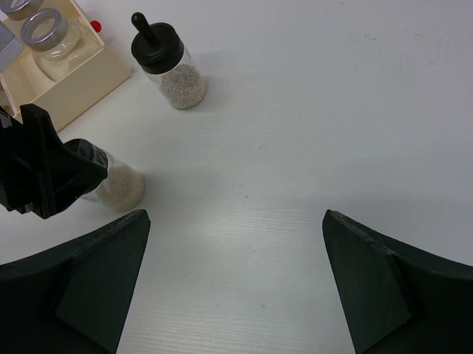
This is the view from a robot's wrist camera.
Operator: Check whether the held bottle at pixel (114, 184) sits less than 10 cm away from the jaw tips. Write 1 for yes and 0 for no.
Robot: 0
